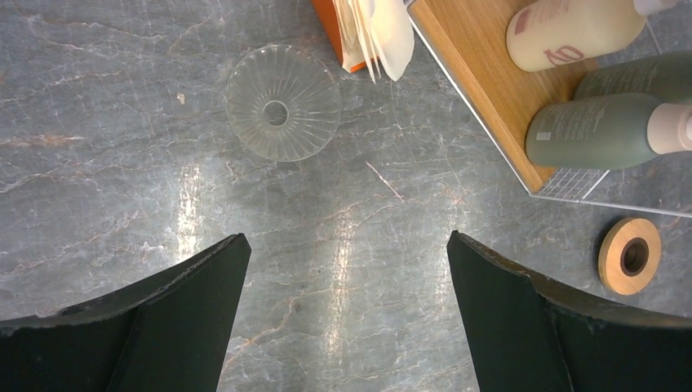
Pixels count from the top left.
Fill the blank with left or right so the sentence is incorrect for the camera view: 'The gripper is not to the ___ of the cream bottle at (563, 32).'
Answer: Left
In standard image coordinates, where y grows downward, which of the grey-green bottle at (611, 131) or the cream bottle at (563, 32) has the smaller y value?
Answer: The cream bottle
